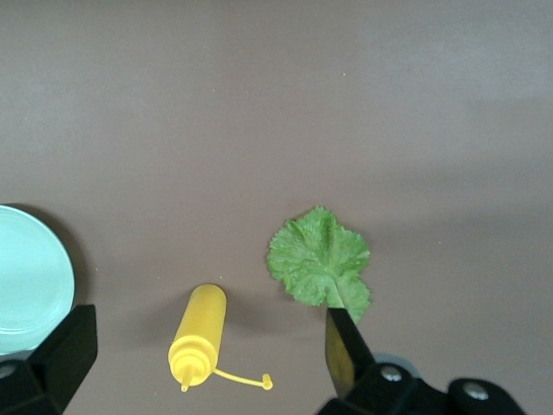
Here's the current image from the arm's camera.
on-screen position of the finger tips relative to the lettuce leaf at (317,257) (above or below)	below
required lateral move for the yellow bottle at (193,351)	left
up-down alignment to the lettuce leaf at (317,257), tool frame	8.3 cm down
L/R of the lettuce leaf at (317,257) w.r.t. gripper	right
